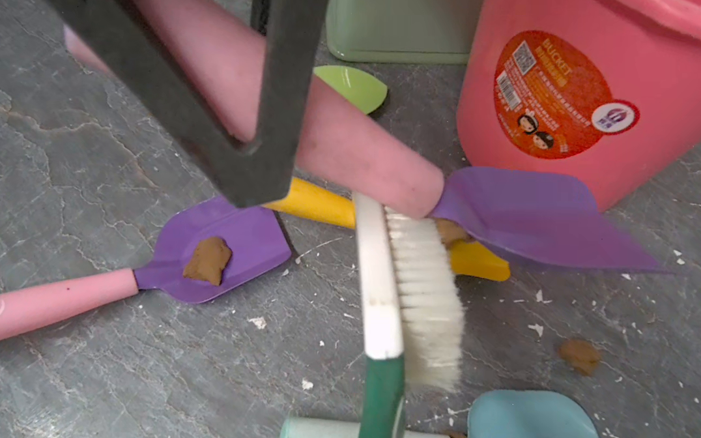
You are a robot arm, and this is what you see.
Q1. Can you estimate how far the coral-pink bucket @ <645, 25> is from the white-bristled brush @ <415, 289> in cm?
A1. 16.9 cm.

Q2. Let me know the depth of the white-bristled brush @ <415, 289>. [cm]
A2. 11.7 cm.

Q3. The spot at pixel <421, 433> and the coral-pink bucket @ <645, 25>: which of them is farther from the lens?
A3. The spot at pixel <421, 433>.

